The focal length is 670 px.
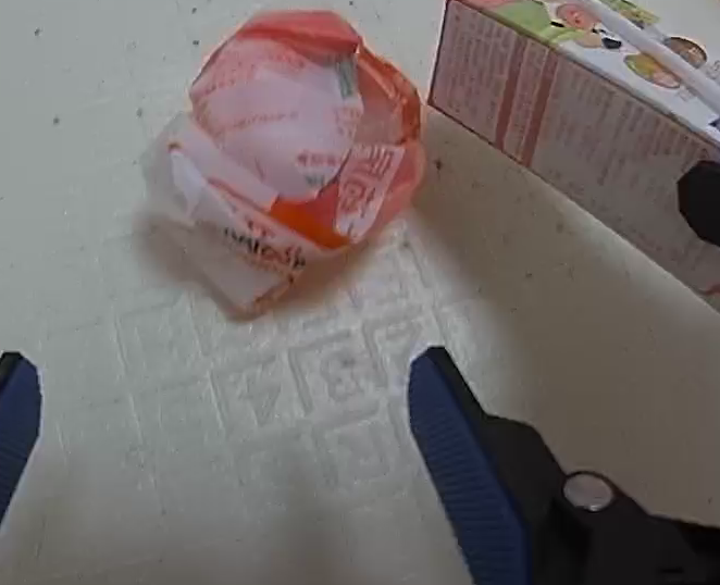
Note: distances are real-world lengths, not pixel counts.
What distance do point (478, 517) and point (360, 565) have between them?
11.0cm

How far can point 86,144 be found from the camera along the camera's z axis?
0.210 m

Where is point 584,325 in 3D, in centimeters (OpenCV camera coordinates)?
(7.8, 1.3, 22.1)

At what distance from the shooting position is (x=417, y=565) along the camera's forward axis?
0.627 ft

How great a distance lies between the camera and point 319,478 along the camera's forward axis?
7.62 inches

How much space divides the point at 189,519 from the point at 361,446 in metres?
0.055

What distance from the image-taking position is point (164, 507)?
0.603ft

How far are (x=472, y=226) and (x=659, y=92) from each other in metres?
0.098

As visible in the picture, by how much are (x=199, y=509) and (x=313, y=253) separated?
83 millimetres

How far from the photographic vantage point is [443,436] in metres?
0.109

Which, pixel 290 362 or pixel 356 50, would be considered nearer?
pixel 356 50

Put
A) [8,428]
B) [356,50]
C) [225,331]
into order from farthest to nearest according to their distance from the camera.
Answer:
1. [225,331]
2. [356,50]
3. [8,428]

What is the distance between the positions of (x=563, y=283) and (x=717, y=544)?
149 mm

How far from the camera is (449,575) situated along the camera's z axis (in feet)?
0.630

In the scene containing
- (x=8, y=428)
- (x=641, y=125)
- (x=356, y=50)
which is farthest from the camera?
(x=356, y=50)

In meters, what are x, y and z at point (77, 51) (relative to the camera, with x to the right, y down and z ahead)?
(-0.103, -0.089, 0.219)

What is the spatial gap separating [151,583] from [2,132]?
16.0cm

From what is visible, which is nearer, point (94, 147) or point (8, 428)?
point (8, 428)

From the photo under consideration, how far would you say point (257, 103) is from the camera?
162 mm

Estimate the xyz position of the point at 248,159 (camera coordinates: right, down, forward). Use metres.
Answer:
(-0.027, -0.033, 0.161)

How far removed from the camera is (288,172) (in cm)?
16.1

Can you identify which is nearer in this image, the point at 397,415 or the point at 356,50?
the point at 356,50

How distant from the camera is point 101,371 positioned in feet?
0.627
